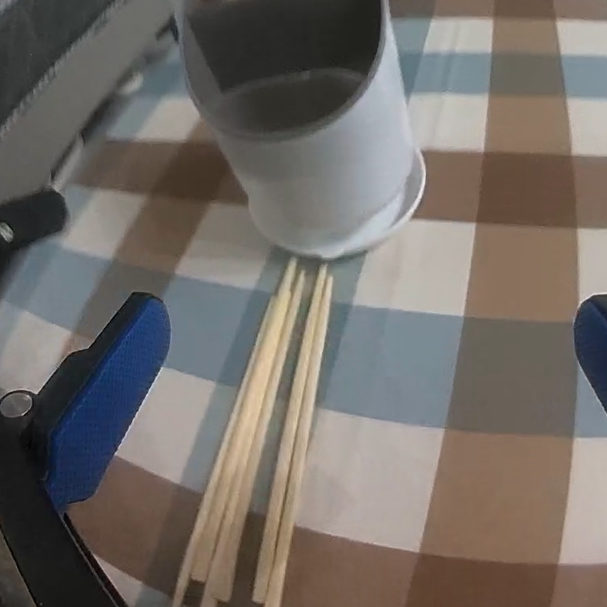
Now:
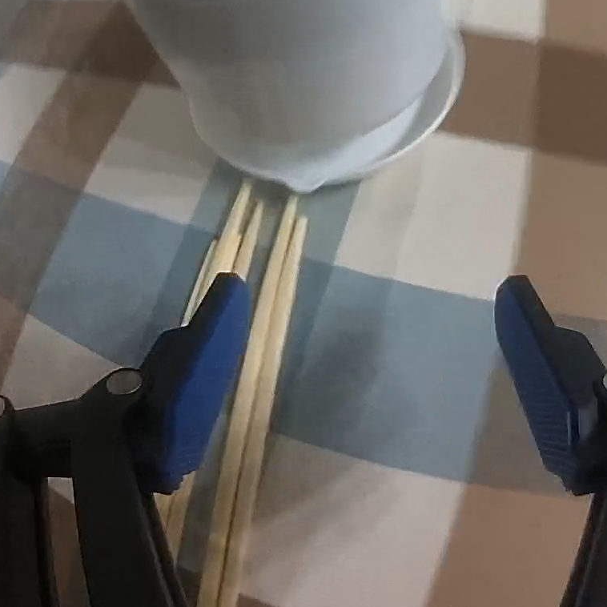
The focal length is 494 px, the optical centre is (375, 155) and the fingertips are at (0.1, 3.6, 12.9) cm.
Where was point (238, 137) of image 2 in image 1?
[287, 229]
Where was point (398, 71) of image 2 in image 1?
[380, 180]
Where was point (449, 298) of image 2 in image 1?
[426, 316]
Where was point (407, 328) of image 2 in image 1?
[400, 337]
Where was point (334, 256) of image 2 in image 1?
[352, 299]
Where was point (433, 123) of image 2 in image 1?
[408, 212]
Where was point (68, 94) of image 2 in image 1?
[152, 210]
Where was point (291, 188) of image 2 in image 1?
[322, 258]
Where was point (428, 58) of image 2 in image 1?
[400, 170]
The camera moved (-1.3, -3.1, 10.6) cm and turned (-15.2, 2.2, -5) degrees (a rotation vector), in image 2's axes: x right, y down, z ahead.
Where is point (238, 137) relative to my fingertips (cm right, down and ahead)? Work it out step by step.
In image 1: (287, 229)
Lens distortion: small
Without the rotation = (287, 229) rotated by (15.2, -2.2, 5) degrees = (267, 88)
Parallax in y = 88 - 137 = -49 px
Pixels from centre = 88 - 155 = -67 px
Depth = (focal length * move down - pixels from centre * move ahead) / parallax = (494 * (-3.1) - (-67) * 10.6) / (-49) = (-1531.4 - (-710.2)) / (-49) = -821.2 / (-49) = 16.8 cm
Right of the camera: about -4.8 cm
Down from the camera: about -0.6 cm
From the fingertips = (right, down, depth) - fingertips = (-4.8, -0.6, 16.8) - (0.1, 3.6, 12.9) = (-4.9, -4.2, 3.9) cm
Between the fingers? no
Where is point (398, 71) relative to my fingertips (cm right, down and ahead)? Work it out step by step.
In image 1: (380, 180)
Lens distortion: small
Without the rotation = (380, 180) rotated by (15.2, -2.2, 5) degrees = (364, 47)
Parallax in x = 364 - 398 = -34 px
Pixels from centre = 364 - 375 = -11 px
Depth = (focal length * move right - pixels from centre * move ahead) / parallax = (494 * (-1.3) - (-11) * 10.6) / (-34) = (-642.2 - (-116.6)) / (-34) = -525.6 / (-34) = 15.5 cm
Right of the camera = (x - centre x) * depth / focal length = (398 - 375) * 15.5 / 494 = 0.7 cm
Down from the camera = (y - centre y) * depth / focal length = (71 - 155) * 15.5 / 494 = -2.6 cm
From the fingertips = (right, down, depth) - fingertips = (0.7, -2.6, 15.5) - (0.1, 3.6, 12.9) = (0.6, -6.2, 2.6) cm
Between the fingers? no
